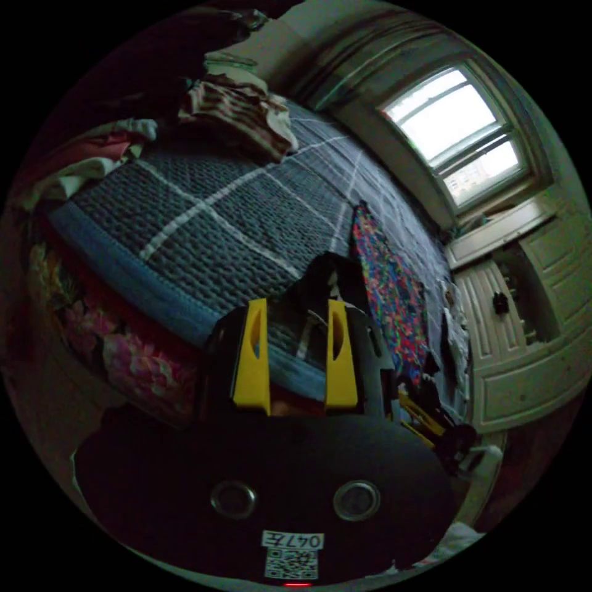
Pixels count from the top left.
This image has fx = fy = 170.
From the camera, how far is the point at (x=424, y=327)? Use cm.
60.3 centimetres.

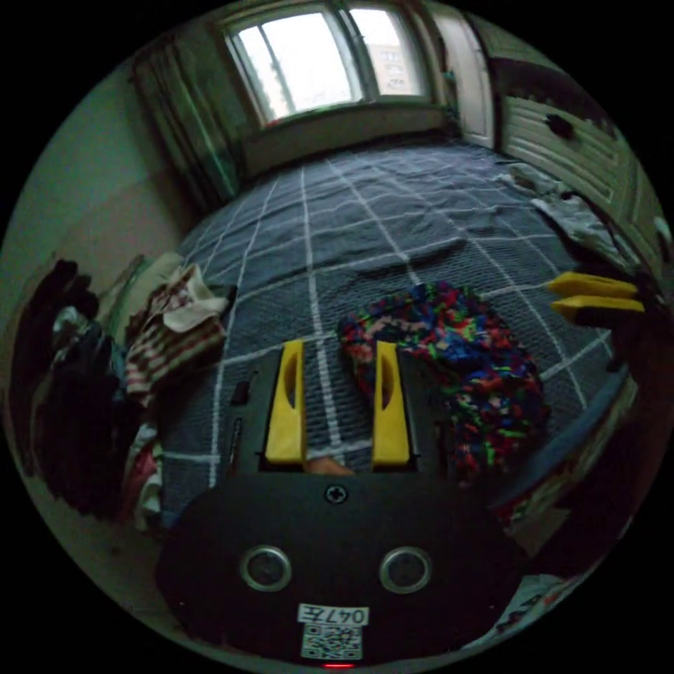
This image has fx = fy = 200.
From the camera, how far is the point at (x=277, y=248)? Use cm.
57.3 centimetres.

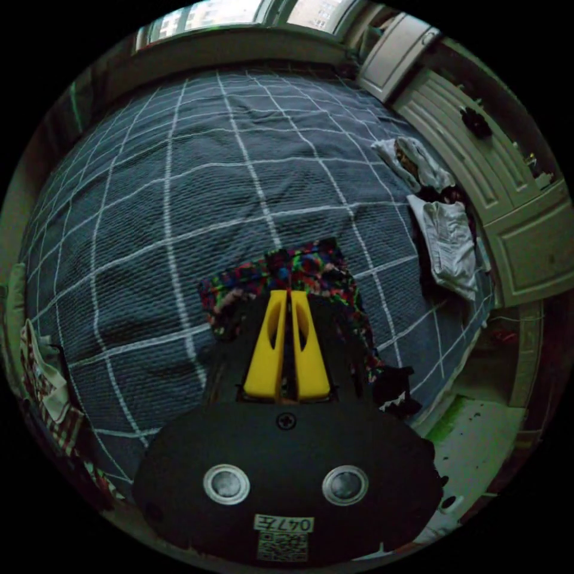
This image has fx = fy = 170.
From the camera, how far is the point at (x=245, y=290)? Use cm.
31.3 centimetres.

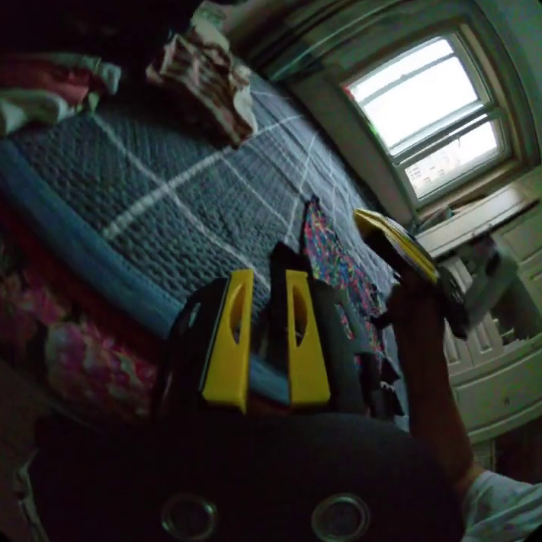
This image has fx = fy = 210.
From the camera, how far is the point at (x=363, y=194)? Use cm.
222.9 centimetres.

